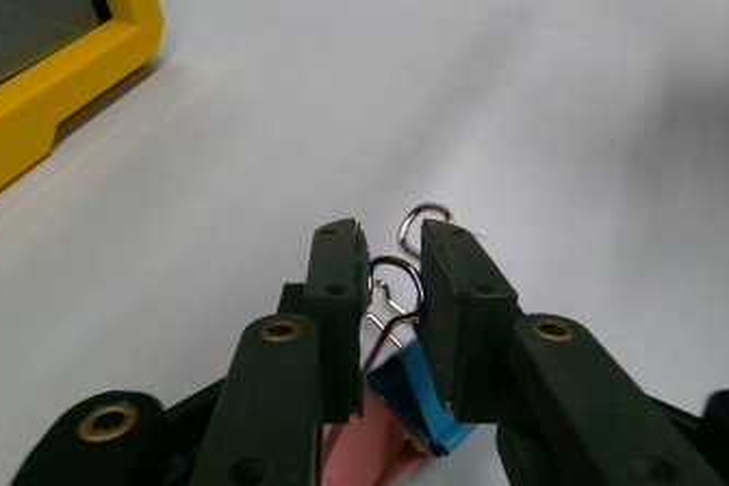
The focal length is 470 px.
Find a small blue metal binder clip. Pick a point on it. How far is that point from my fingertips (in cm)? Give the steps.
Where the fingertips would meet: pixel (398, 291), depth ≈ 11.4 cm
Small blue metal binder clip: pixel (400, 380), depth ≈ 10.0 cm
Forward = object depth - fingertip depth = 10.0 - 11.4 = -1.4 cm
Right of the fingertips ≈ -0.1 cm
Down from the fingertips ≈ 1.8 cm
Total distance = √(forward² + right² + down²) = √((-1.4)² + (-0.1)² + 1.8²) = 2.3 cm
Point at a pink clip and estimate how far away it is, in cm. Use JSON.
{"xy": [376, 452], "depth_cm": 10.0}
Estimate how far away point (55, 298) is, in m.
0.148
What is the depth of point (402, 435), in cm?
10.0
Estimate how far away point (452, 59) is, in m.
0.236
